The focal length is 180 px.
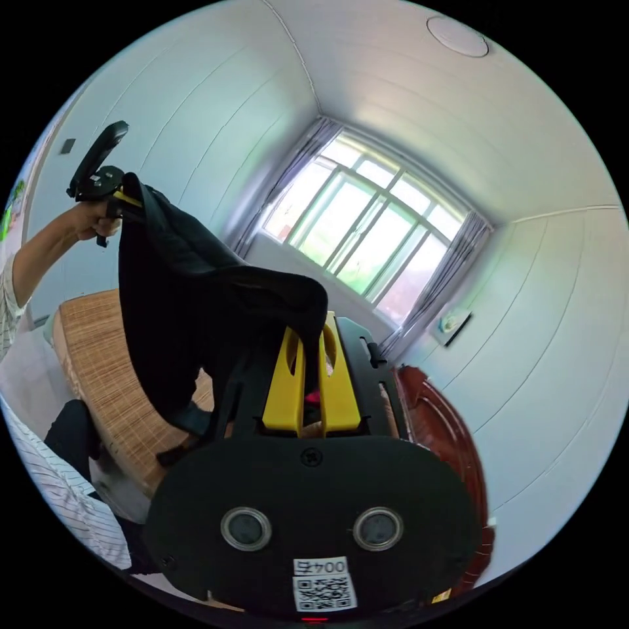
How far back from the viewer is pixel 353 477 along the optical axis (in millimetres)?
39

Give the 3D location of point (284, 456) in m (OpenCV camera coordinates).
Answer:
(-0.009, 0.040, 0.045)

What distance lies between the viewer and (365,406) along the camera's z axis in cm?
6.5

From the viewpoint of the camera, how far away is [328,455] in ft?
0.15

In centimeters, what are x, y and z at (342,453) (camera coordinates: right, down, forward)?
(0.8, 3.9, 4.5)

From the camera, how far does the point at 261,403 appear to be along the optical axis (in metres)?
0.07

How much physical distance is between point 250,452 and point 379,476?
3.9 centimetres

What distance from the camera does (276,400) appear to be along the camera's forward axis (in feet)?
0.22

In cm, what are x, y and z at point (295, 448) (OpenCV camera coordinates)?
(-0.6, 3.9, 4.7)

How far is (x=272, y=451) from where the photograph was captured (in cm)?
4.6

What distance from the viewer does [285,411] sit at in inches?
2.51

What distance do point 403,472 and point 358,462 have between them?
0.047 ft

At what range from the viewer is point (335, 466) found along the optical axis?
0.139 ft

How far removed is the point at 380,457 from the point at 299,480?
2.5cm

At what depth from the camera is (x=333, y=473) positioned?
41 millimetres
